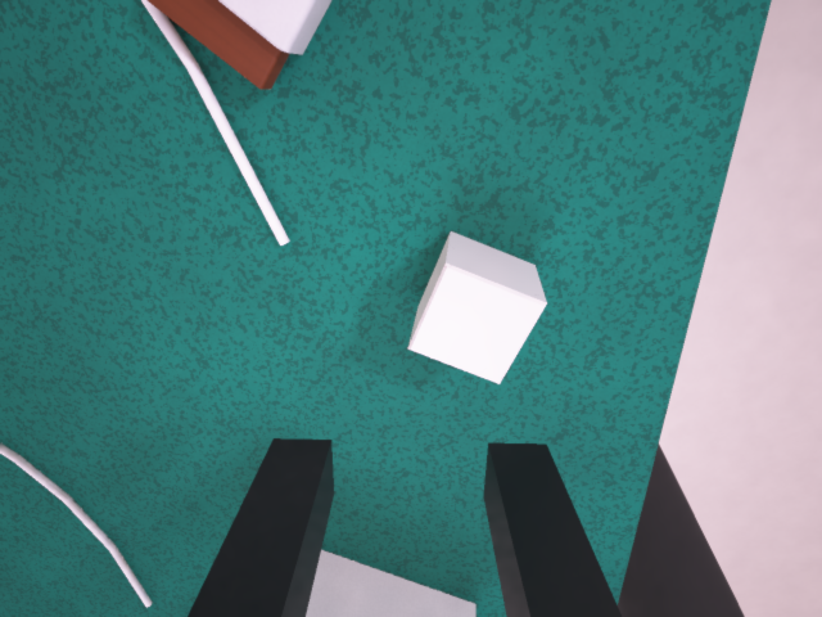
In the tool frame, the up-or-down offset from the tool line to point (x=10, y=45) is 7.9cm up.
Measured from the fingertips, point (x=99, y=17) is 13.8cm away.
Depth aside, aligning with the block @ (x=477, y=309) needs a move of 1.6cm to the right and 1.5cm up.
Taken left-right from the claw, point (x=10, y=45) is located 11.1cm to the left.
The gap between the jaw tips and point (x=418, y=112) is about 8.9cm.
